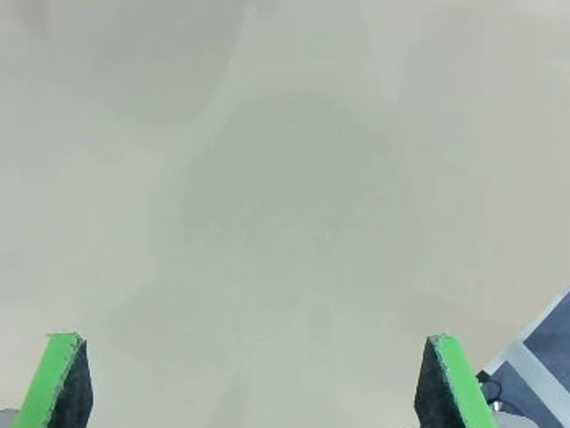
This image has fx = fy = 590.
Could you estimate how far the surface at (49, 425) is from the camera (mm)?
About 95 millimetres.
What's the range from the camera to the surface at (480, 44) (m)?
About 0.261 metres from the camera.
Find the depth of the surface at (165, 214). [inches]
It's about 10.2 inches away.
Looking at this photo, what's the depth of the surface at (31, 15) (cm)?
21.7 centimetres or so.
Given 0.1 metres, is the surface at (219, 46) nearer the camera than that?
no
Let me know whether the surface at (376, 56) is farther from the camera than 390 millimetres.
no
